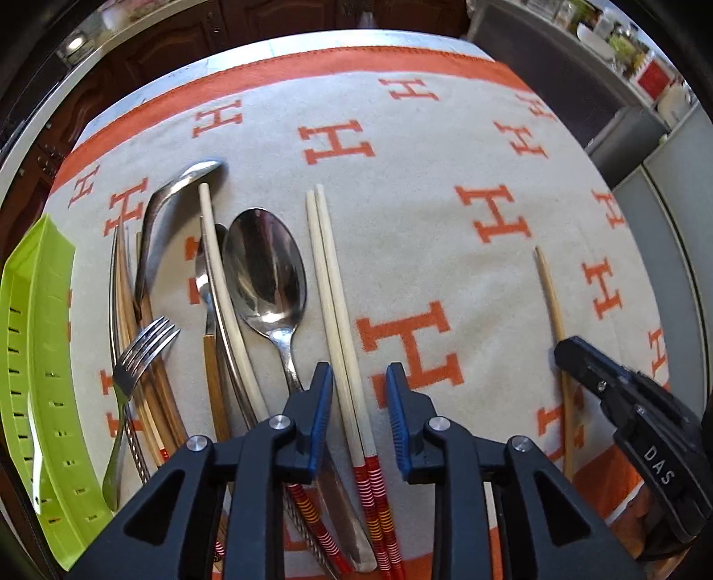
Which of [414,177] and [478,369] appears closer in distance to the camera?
[478,369]

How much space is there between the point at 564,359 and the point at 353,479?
136mm

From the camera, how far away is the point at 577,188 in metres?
0.179

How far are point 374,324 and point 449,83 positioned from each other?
266 mm

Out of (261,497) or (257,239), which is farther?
(257,239)

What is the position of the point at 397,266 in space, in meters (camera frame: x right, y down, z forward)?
(0.023, -0.020, 0.146)

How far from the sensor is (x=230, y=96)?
7.40 inches

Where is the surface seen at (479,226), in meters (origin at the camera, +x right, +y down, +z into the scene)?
(0.079, -0.049, 0.157)

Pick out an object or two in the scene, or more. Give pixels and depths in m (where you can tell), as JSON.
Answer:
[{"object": "large spoon", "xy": [267, 268], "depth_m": 0.123}, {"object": "fork", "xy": [142, 353], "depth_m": 0.114}, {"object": "green slotted tray", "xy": [39, 357]}]

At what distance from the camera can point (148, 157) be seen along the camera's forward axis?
6.55 inches

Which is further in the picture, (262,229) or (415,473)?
(262,229)

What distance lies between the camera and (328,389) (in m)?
0.102

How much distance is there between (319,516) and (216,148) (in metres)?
0.252

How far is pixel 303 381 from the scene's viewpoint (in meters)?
0.129

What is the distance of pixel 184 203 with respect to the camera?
15.3 centimetres

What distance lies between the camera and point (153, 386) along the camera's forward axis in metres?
0.117

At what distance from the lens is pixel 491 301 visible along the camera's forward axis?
14.4 cm

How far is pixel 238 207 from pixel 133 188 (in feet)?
0.384
